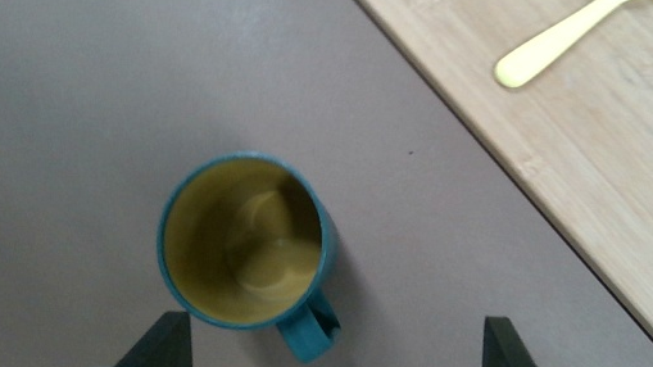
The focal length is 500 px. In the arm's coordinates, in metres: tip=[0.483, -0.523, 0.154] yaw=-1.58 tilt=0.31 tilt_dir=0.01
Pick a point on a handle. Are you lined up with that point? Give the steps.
Handle: pixel (309, 330)
Spot straight below the gripper: (357, 307)
Error right in the image: about -0.020 m
Error up in the image: about -0.005 m
Image right, in the arm's axes = (cos(yaw), sin(yaw)) = (cos(-1.58), sin(-1.58)) = (-0.009, -1.000)
Image up, in the arm's axes = (-sin(yaw), cos(yaw)) = (1.000, -0.009)
Move = error right * image right + error up * image up = -0.020 * (-0.009, -1.000) + (-0.005) * (1.000, -0.009) = (-0.005, 0.020) m
Target = tip + move = (0.483, -0.523) + (-0.005, 0.020) = (0.478, -0.503) m
Distance to move = sqrt((-0.005)^2 + 0.020^2) = 0.021 m
Lined up (within 0.02 m)? 0.021 >= 0.02, so no
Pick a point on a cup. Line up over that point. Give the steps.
Cup: pixel (246, 236)
Spot straight below the gripper: (357, 307)
Error right in the image: about -0.072 m
Error up in the image: about 0.045 m
Image right, in the arm's axes = (cos(yaw), sin(yaw)) = (cos(-1.58), sin(-1.58)) = (-0.009, -1.000)
Image up, in the arm's axes = (-sin(yaw), cos(yaw)) = (1.000, -0.009)
Move = error right * image right + error up * image up = -0.072 * (-0.009, -1.000) + 0.045 * (1.000, -0.009) = (0.046, 0.072) m
Target = tip + move = (0.483, -0.523) + (0.046, 0.072) = (0.529, -0.451) m
Distance to move = sqrt(0.046^2 + 0.072^2) = 0.085 m
Lined up before moving (within 0.02 m)? 0.085 >= 0.02, so no
